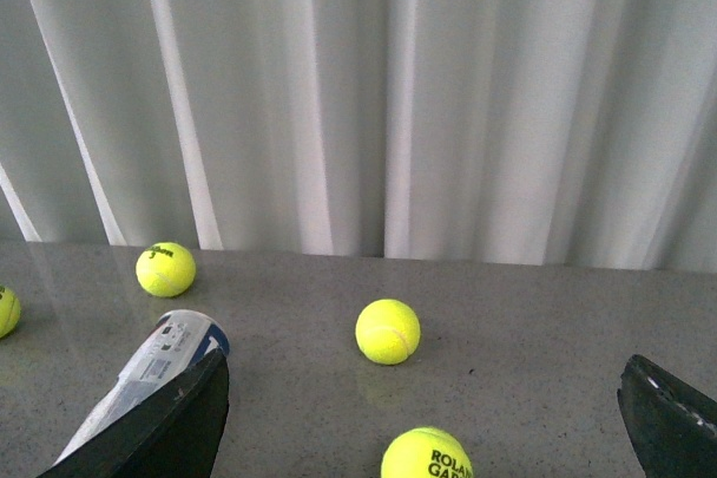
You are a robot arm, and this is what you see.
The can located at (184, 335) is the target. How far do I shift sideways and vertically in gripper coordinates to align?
left by 18 cm, down by 20 cm
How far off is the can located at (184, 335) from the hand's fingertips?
37 cm
